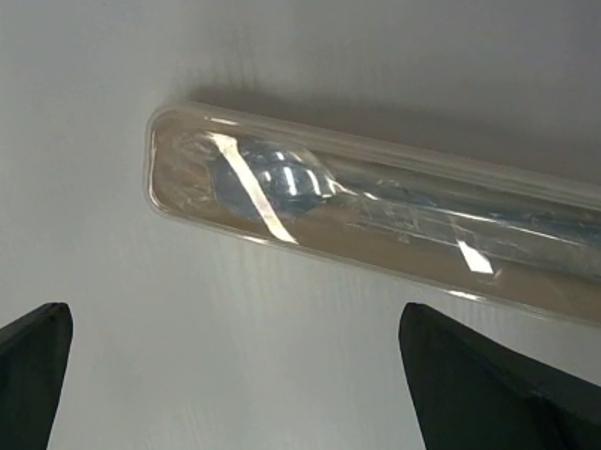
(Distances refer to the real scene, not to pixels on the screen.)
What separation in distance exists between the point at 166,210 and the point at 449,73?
0.13m

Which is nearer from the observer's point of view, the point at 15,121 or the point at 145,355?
the point at 15,121

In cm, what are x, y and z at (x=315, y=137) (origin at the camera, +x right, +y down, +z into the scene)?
(0.5, -3.4, 22.8)

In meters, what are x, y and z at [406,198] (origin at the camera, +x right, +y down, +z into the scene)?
(0.040, -0.010, 0.229)

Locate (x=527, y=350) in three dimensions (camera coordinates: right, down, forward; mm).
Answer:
(94, 53, 251)

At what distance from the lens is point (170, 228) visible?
278 mm

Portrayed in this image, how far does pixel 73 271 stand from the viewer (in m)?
0.30

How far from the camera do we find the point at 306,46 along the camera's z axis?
0.23 meters

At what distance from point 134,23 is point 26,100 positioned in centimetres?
7.4

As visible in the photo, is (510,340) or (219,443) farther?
(219,443)

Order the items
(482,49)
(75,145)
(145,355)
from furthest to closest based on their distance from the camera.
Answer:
(145,355)
(75,145)
(482,49)

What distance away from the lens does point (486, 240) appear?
0.746 ft

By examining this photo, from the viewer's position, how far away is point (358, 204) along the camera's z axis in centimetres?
23.4

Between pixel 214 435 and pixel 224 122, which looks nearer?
pixel 224 122

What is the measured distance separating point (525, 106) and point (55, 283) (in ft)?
0.81

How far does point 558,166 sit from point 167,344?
0.20 meters

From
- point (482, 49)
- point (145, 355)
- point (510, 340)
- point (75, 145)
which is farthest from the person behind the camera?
point (145, 355)

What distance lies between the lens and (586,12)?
204 millimetres

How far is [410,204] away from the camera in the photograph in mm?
230

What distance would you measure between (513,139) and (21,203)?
0.784ft

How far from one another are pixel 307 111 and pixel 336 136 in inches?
0.76

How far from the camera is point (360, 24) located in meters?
0.22

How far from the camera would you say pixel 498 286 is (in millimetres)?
234
